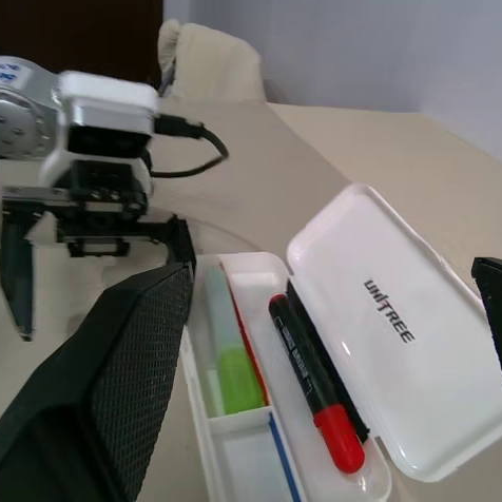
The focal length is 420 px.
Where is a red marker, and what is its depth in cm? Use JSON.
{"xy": [330, 417], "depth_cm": 23.7}
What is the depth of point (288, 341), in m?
0.28
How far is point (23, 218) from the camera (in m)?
0.23
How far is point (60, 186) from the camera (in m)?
0.24
